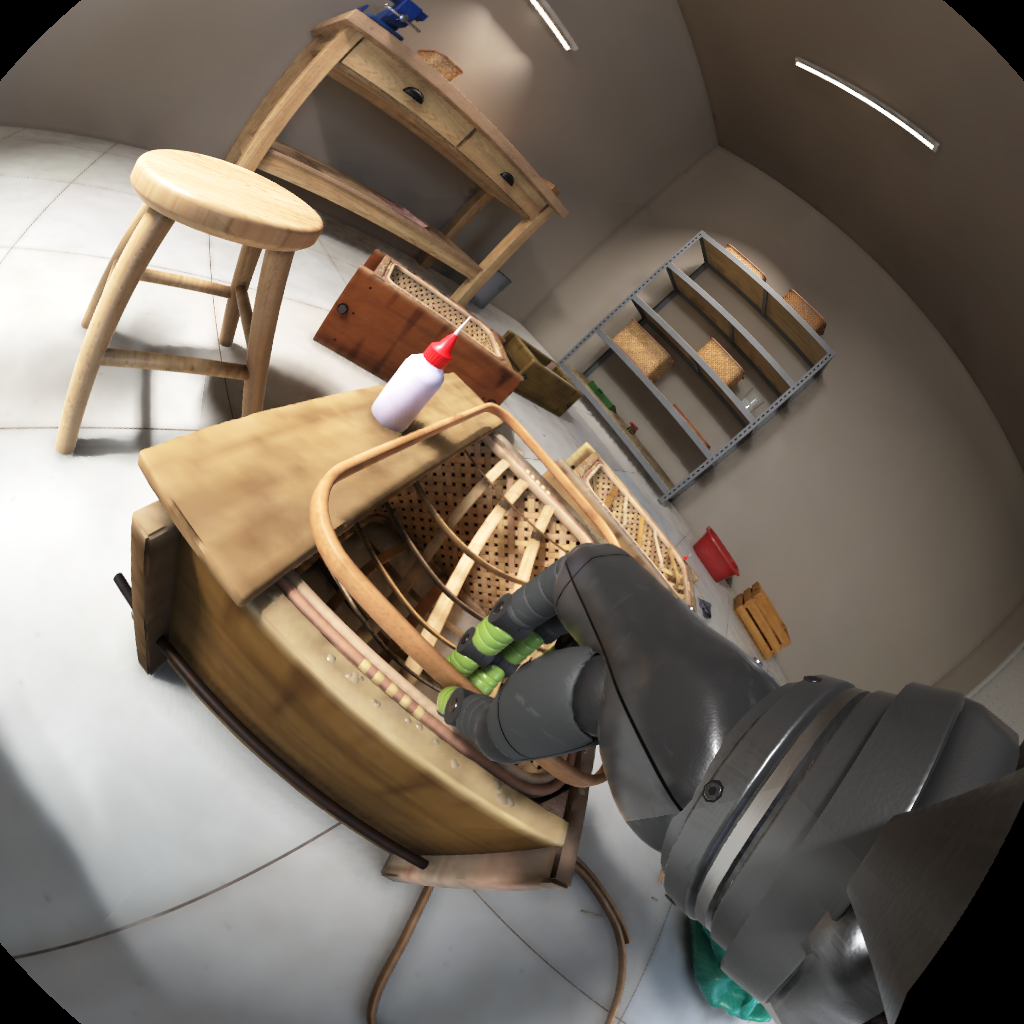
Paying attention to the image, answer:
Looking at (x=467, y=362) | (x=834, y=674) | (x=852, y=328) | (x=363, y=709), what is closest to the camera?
(x=363, y=709)

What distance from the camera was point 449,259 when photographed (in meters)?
1.712

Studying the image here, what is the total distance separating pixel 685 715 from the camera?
0.213ft

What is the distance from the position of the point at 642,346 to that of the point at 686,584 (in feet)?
6.833

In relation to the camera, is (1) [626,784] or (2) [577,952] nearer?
(1) [626,784]

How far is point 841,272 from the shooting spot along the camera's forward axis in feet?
6.199

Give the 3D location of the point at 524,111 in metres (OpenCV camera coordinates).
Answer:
(0.071, -2.274, 1.484)

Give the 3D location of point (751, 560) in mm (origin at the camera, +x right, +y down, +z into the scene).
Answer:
(1679, 340, 2475)

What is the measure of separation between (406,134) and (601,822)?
2.627 meters

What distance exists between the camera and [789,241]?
81.16 inches

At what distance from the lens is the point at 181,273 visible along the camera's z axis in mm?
538

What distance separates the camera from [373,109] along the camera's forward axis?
1.141 meters

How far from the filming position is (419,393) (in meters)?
0.302

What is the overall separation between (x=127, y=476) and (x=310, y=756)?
0.373 metres

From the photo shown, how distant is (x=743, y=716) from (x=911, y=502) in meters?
3.228

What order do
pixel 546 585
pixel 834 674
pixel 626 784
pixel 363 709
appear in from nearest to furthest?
1. pixel 626 784
2. pixel 546 585
3. pixel 363 709
4. pixel 834 674

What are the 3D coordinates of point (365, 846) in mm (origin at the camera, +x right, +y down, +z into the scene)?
(-139, 317, 272)

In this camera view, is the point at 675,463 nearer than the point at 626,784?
No

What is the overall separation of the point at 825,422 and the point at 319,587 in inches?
118.20

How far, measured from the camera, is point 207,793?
0.684 ft

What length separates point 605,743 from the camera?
0.250 feet

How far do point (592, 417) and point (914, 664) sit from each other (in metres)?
3.115

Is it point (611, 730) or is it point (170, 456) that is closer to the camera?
point (611, 730)
